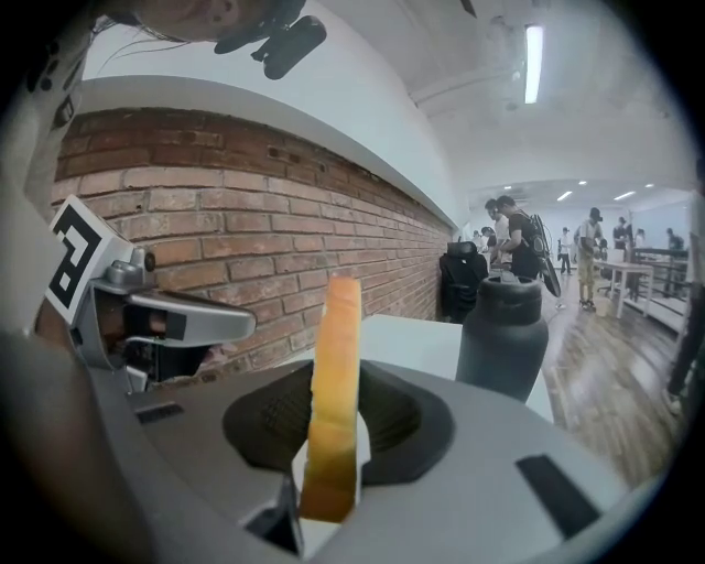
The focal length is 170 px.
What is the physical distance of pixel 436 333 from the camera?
493 mm

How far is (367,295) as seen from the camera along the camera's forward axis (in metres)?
0.718

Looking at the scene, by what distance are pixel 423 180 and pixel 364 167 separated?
1.932 ft

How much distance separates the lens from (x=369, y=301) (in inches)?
28.70

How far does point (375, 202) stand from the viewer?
2.548 ft

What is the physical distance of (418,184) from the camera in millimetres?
886

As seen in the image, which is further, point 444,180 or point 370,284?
point 444,180

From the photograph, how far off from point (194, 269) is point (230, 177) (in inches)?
9.31

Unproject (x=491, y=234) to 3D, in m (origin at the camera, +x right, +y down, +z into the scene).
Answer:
(2.877, -0.946, 2.652)

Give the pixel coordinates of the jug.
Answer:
(502, 336)

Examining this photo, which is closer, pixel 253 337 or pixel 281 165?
pixel 253 337

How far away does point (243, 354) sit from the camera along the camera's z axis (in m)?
0.352

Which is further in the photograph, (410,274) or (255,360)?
(410,274)

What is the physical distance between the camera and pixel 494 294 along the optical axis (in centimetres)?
17.6

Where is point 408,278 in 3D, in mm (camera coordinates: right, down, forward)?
(392, -20, 1048)

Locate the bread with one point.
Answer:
(333, 398)

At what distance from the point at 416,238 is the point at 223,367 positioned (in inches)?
52.13

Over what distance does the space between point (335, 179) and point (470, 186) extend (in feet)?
10.450

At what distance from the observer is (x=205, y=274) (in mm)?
296
